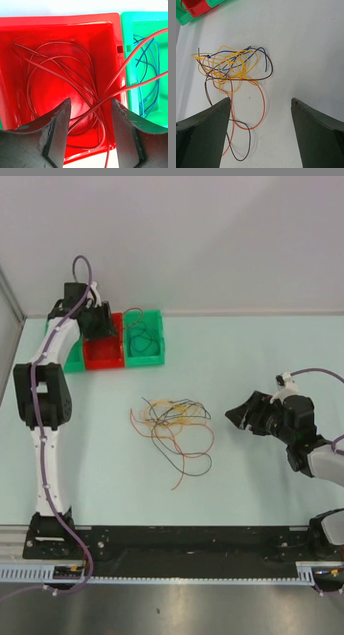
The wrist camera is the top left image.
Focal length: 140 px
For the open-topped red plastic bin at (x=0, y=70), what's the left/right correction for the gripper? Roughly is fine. Just about 7 cm left.
